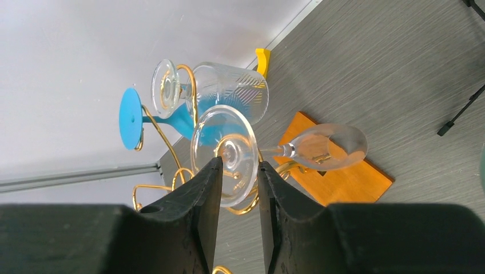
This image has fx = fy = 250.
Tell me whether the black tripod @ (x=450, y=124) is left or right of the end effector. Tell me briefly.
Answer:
Should be right.
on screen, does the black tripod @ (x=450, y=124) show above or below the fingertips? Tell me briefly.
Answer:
In the picture, the black tripod @ (x=450, y=124) is above the fingertips.
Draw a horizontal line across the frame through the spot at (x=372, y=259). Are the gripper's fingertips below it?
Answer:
No.
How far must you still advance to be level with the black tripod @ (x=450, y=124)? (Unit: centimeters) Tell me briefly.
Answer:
Looks like 15.1 centimeters.
